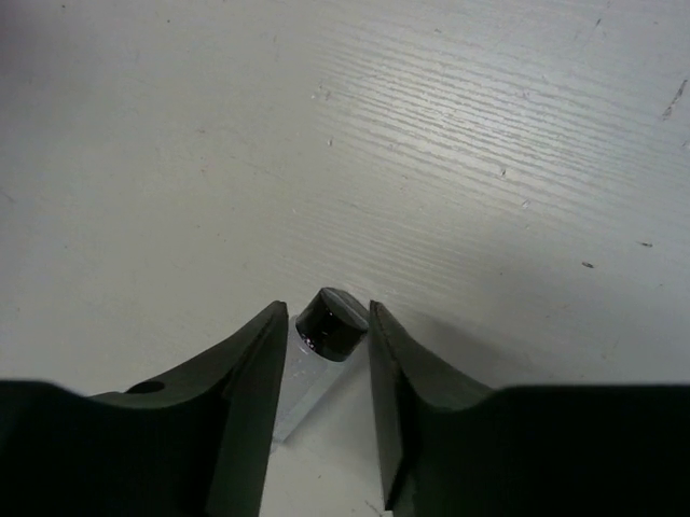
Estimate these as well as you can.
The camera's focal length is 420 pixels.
The real-world width of the black cap at 331,325 is close to 2.7 centimeters.
The camera is separated from the black cap at 331,325 by 17.9 centimeters.
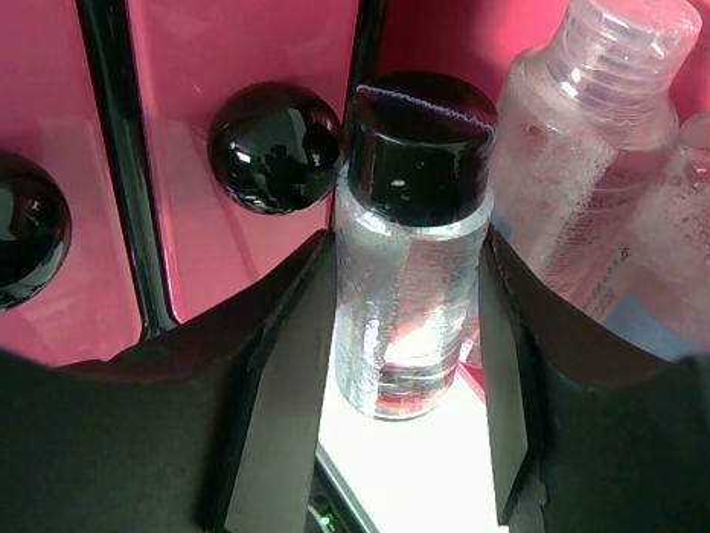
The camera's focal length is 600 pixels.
The camera is separated from the black cap at 424,124 by 11.1 centimeters.
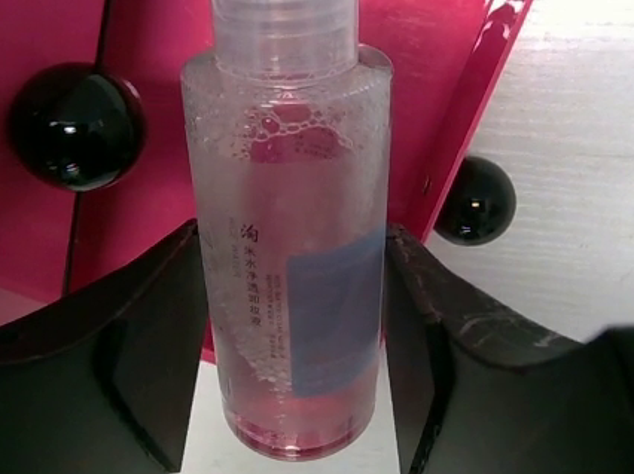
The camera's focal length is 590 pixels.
The camera is separated from the blue label at 335,286 by 12.1 centimeters.
